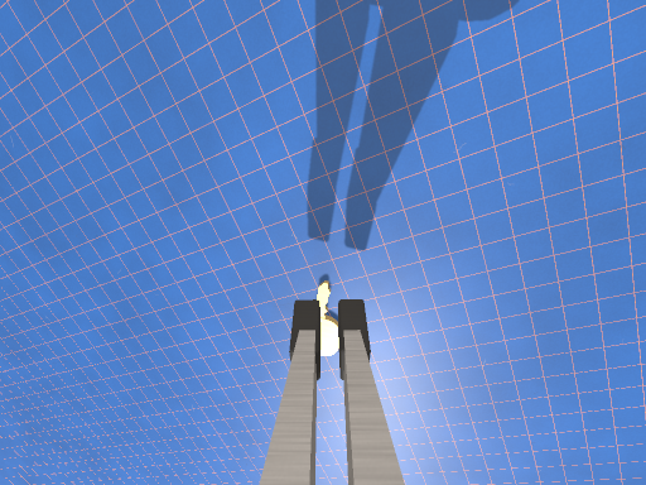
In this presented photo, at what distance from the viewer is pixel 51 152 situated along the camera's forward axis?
0.508 ft

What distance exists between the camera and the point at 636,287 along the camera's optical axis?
0.13m

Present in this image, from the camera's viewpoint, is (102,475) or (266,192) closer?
(266,192)

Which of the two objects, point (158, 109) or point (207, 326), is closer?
point (158, 109)

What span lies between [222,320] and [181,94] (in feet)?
0.39

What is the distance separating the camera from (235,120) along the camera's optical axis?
131 millimetres

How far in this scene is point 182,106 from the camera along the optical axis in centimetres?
13.3

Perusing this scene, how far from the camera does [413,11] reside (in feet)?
0.35

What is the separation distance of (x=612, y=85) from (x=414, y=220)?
0.260 ft

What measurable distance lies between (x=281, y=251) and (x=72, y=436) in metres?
0.27

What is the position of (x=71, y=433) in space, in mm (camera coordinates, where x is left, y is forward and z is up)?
(214, 255, -162)

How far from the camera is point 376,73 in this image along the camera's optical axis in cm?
11.5

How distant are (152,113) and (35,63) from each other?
5.9 cm

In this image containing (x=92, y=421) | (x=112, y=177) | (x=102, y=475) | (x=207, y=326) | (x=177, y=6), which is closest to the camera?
(x=177, y=6)

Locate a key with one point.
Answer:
[327,323]

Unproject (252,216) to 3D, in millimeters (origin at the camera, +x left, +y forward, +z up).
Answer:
(34, 147, 13)

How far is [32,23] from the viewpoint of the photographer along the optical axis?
132 millimetres

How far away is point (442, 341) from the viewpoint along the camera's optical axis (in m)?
0.15
